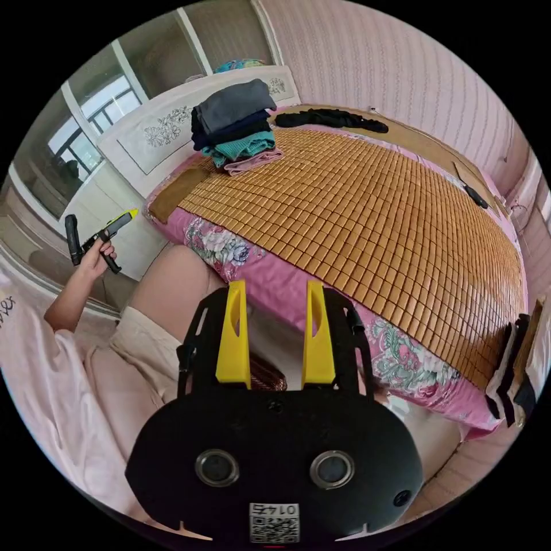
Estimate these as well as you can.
Prompt: Compared with the surface at (275,313), is the surface at (348,294) closer to the camera? Answer yes or no.
Response: Yes

Prompt: Compare the depth of the surface at (392,332) and the surface at (259,410); which is closer to the camera?
Response: The surface at (259,410)

Prompt: In this picture, how far from the camera is the surface at (398,380)? [inches]
Response: 8.6 inches

Prompt: how far is it the surface at (259,410) to the surface at (392,332)
[inches]
Response: 12.2 inches

Prompt: The surface at (322,384) nearer to the lens than the surface at (200,253)? Answer yes or no.
Response: Yes

Prompt: distance from the surface at (348,294) to the surface at (322,384)? [inches]
Response: 10.6 inches

